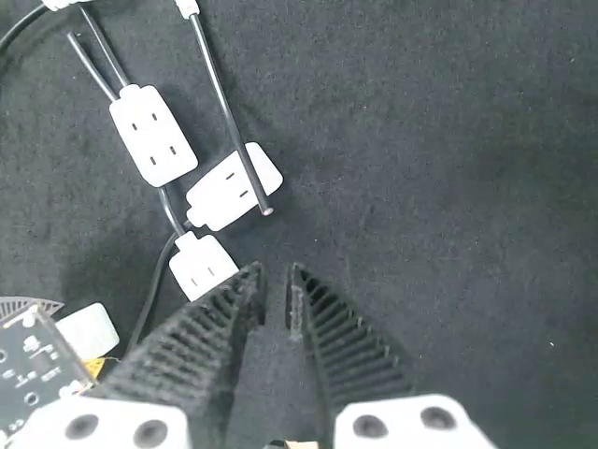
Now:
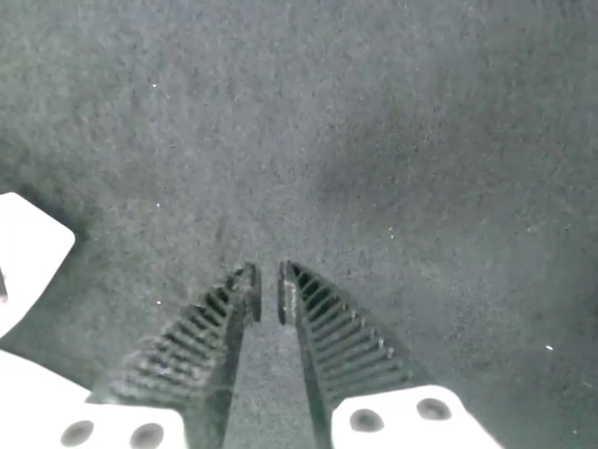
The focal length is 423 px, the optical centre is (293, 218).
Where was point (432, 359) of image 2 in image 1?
[477, 318]
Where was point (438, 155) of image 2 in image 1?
[519, 189]
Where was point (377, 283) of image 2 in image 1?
[457, 259]
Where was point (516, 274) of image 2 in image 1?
[546, 276]
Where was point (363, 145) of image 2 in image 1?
[475, 170]
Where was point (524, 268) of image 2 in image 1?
[552, 274]
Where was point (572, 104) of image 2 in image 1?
out of view
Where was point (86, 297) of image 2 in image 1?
[269, 220]
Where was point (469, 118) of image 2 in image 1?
[544, 171]
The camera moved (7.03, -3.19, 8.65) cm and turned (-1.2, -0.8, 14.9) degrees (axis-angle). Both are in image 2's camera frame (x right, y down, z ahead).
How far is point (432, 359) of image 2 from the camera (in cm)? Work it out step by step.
Match in image 1: (477, 318)
Lens distortion: small
With the camera's turn undone = (477, 318) rotated by (1.2, 0.8, -14.9) degrees = (502, 258)
Parallax in y = 258 - 359 = -101 px
Pixels from centre = 258 - 218 = 40 px
Depth = (focal length * move down - pixels from centre * move ahead) / parallax = (423 * (-3.19) - 40 * 8.65) / (-101) = (-1349.37 - 346) / (-101) = -1695.37 / (-101) = 16.8 cm
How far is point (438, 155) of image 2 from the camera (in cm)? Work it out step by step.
Match in image 1: (519, 189)
Lens distortion: small
With the camera's turn undone = (519, 189) rotated by (1.2, 0.8, -14.9) degrees = (511, 121)
Parallax in x = 511 - 438 = 73 px
Pixels from centre = 511 - 293 = 218 px
Depth = (focal length * move right - pixels from centre * move ahead) / parallax = (423 * 7.03 - 218 * 8.65) / 73 = (2973.69 - 1885.7) / 73 = 1087.99 / 73 = 14.9 cm
